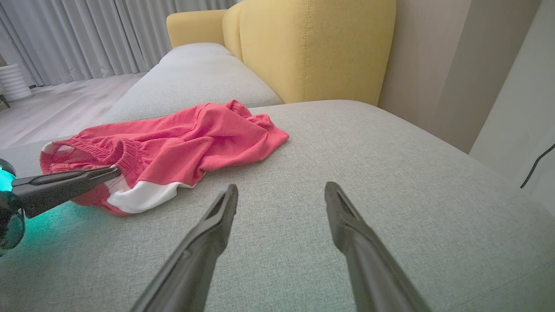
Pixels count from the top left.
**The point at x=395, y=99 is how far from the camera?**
~69.3 centimetres

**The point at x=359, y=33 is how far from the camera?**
~58.2 centimetres

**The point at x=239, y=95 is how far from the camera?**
~68.2 centimetres

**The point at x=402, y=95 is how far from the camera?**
~66.6 centimetres

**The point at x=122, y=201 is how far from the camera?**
~21.8 centimetres

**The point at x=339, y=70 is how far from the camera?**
~62.6 centimetres

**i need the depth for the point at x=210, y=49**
~180.3 centimetres

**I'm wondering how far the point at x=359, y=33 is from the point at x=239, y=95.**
~38.6 centimetres

